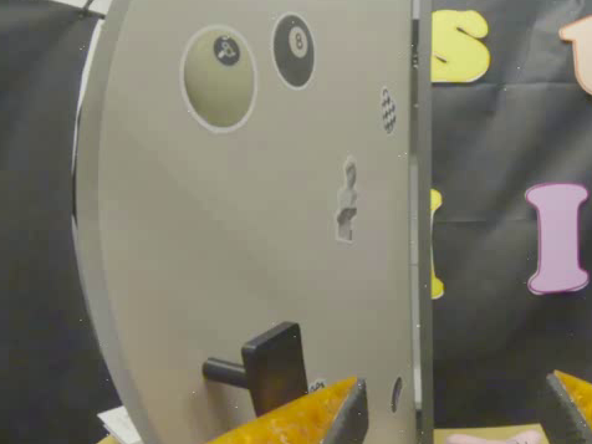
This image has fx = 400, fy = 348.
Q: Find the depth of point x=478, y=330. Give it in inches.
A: Maybe 34.9in.
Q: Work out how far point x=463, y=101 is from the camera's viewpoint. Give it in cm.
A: I'd say 88.3cm.
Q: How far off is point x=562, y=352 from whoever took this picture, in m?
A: It's about 0.804m away.
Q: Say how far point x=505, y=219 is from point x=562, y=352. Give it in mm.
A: I'd say 439mm.
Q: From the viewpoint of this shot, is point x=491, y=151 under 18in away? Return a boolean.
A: false
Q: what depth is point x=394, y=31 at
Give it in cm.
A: The camera is 37.8cm from point x=394, y=31.
